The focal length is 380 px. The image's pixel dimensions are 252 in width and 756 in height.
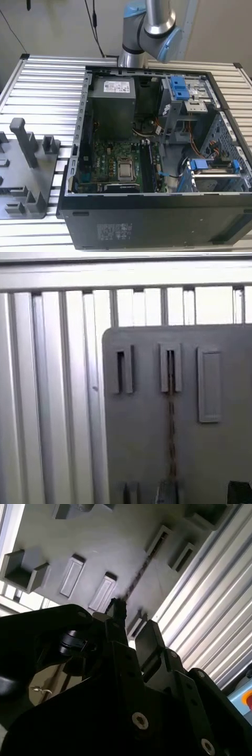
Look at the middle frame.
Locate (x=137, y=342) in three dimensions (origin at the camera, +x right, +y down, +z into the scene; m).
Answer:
(0.009, -0.027, 0.290)

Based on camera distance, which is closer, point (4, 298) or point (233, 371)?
point (233, 371)

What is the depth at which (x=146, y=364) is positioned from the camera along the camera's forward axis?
290 mm

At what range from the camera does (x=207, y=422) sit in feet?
0.95

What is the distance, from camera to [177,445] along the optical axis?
0.29m

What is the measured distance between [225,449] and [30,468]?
15.9cm

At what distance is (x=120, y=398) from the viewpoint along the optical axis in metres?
0.29

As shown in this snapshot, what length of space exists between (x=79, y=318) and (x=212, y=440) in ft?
0.47

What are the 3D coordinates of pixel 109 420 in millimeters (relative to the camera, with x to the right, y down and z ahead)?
(-12, 34, 297)

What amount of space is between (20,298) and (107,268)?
7.2cm

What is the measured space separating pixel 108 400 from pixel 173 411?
2.01 inches

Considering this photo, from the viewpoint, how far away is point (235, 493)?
0.451 feet

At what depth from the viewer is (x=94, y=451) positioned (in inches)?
12.13

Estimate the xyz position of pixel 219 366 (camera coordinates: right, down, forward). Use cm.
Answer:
(7.1, -0.9, 28.2)

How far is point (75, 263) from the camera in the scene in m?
0.30

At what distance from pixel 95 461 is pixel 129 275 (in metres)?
0.15

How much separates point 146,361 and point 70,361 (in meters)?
0.06

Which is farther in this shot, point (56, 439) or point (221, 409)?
point (56, 439)

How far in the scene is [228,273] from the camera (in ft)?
0.96

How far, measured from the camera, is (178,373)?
0.895ft
